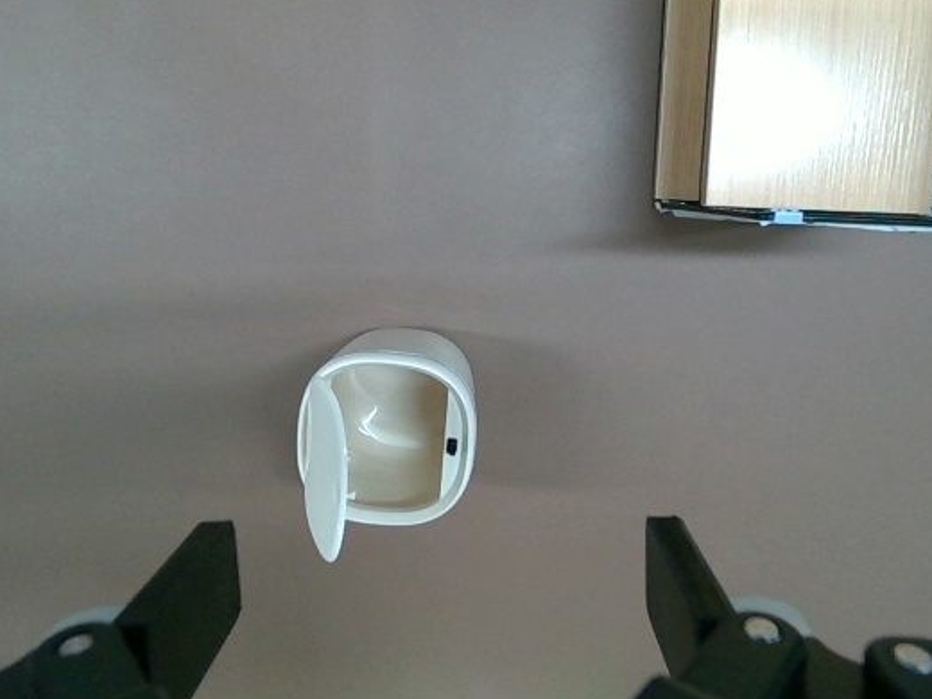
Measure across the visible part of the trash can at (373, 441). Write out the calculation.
True span ≈ 13.9 cm
Edge pixels: (297, 456), (475, 423)
Span in the image = √((475 - 297)² + (456 - 423)²) = 181 px
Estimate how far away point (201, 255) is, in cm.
63.8
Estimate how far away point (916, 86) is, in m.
0.464
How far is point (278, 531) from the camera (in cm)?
67.0
